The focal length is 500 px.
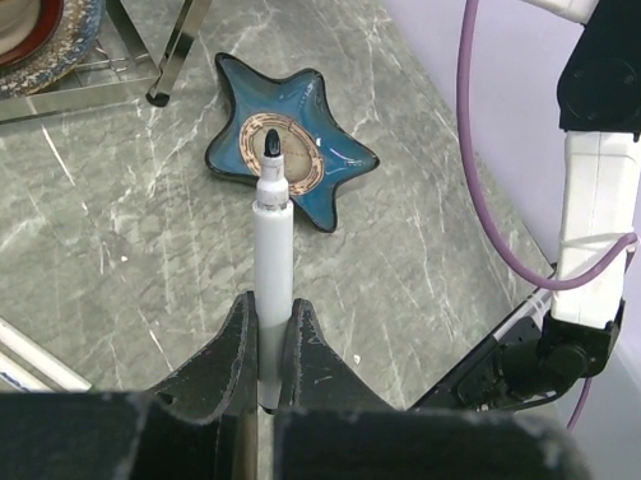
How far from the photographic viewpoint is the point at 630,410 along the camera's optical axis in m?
0.727

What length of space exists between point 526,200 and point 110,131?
65.1cm

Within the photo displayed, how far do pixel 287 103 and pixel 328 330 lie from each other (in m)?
0.265

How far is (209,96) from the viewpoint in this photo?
0.543 meters

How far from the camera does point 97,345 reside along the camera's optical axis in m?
0.375

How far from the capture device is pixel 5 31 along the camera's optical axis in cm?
37.8

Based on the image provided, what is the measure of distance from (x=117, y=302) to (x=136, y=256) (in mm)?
45

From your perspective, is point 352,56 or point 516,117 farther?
point 516,117

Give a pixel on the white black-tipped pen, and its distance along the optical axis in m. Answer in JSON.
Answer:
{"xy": [272, 247], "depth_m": 0.113}

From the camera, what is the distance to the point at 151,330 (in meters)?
0.402

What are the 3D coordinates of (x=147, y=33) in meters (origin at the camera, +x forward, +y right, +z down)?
(0.532, -0.187, -0.222)

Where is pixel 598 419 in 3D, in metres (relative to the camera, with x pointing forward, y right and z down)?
(0.677, 0.375, 0.243)

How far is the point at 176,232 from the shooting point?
45.2 cm

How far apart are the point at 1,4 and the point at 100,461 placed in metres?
0.416

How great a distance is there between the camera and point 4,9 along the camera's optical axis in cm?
35.2

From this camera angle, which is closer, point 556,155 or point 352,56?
point 352,56

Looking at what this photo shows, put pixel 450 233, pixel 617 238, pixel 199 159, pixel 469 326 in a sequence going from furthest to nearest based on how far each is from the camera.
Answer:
pixel 450 233, pixel 469 326, pixel 199 159, pixel 617 238

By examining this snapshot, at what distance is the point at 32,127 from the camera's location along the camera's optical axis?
418 mm
